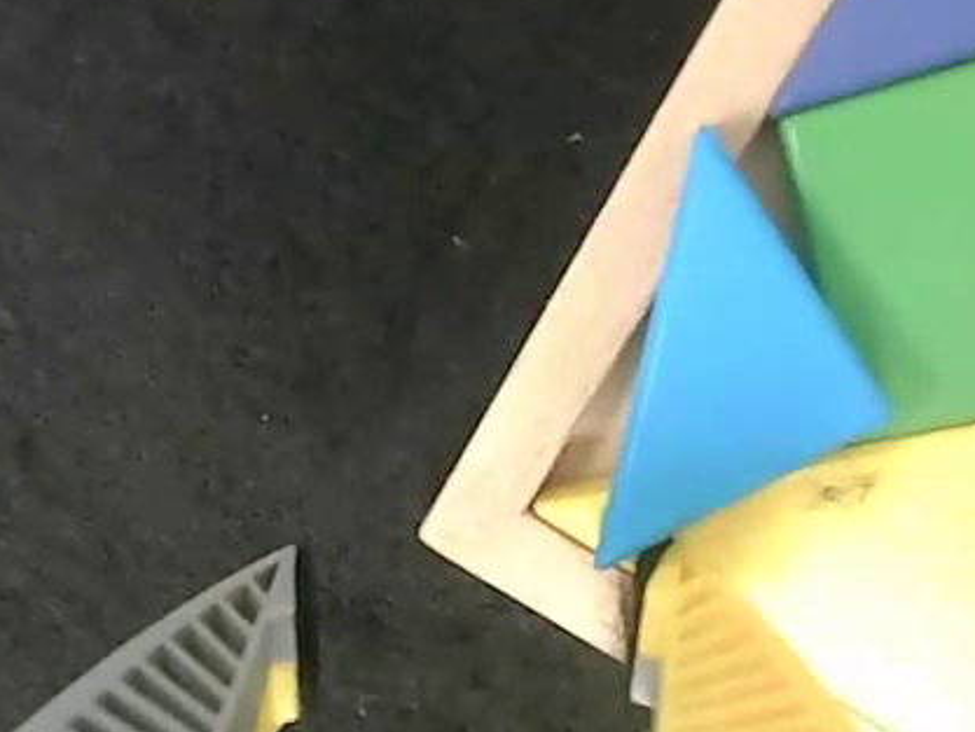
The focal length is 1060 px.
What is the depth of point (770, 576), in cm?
12.4
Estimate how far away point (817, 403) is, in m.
0.110
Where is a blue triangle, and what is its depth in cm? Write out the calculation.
Pixel: (754, 384)
Edge pixels: (646, 346), (888, 403)
Size in the image = √((888 - 646)² + (403 - 346)²) = 249 px
True size ≈ 2.5 cm
Distance = focal length × true size / size in the image = 1060 × 2.5 / 249 = 10.6 cm
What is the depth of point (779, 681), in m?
0.102
